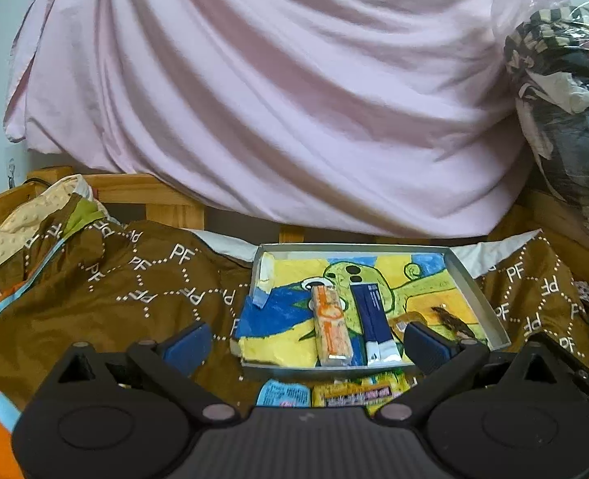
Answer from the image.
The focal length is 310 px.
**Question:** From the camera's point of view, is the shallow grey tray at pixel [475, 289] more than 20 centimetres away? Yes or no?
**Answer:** yes

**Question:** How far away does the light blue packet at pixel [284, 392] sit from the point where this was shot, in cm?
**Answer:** 30 centimetres

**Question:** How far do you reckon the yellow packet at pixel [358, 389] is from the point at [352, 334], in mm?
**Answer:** 103 millimetres

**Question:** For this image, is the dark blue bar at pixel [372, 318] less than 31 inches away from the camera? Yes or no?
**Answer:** yes

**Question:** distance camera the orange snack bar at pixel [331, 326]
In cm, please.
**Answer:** 37 centimetres

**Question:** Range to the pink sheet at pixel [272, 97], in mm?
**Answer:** 480 millimetres

